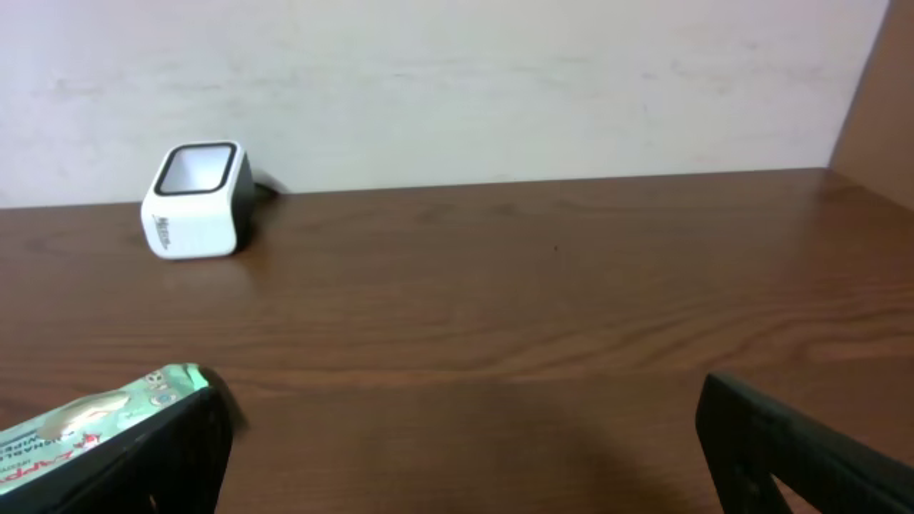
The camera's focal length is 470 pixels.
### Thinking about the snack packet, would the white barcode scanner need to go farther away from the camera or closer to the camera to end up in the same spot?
closer

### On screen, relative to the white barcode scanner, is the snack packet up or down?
down

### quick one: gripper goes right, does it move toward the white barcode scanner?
no

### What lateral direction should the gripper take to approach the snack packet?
left

